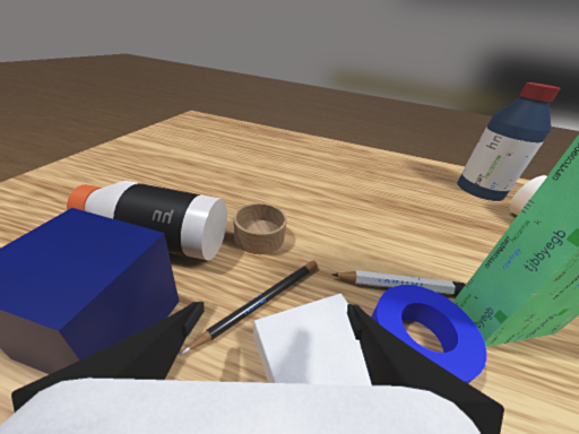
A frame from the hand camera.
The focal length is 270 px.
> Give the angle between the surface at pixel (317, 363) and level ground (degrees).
0 deg
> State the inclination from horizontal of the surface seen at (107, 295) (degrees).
89 deg
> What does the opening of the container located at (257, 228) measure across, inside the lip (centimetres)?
4.0 centimeters
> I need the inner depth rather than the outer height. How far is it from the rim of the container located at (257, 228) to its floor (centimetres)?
1.8 centimeters
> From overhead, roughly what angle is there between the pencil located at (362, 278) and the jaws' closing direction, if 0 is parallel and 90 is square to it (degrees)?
2 deg
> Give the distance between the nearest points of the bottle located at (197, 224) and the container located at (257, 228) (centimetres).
0.6 centimeters
